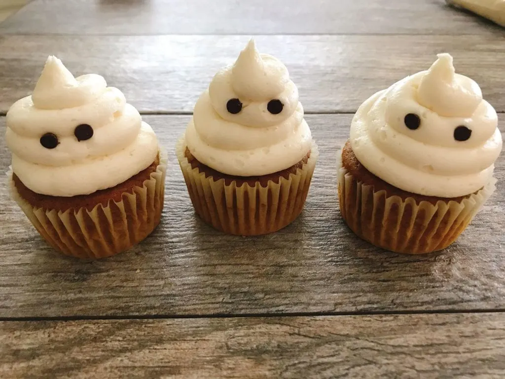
Looking at the cupcake at <84, 164>, how wide is it (m)?
0.067

how long the pair of chocolate chip eyes at <458, 131> is (m)?
0.029

What distance separates the pair of chocolate chip eyes at <458, 131> from the camera (m)?
0.290

